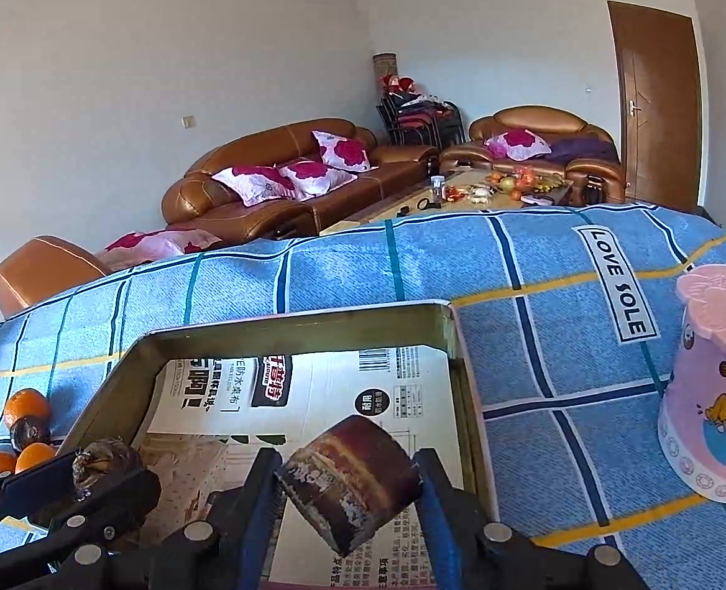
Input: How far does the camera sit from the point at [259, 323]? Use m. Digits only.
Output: 0.21
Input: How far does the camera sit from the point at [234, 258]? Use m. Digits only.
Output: 0.29
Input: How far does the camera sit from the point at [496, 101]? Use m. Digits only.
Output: 3.49
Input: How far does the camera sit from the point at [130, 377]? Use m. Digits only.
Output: 0.21
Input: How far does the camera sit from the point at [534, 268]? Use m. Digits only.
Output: 0.24
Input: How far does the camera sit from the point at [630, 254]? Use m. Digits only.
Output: 0.24
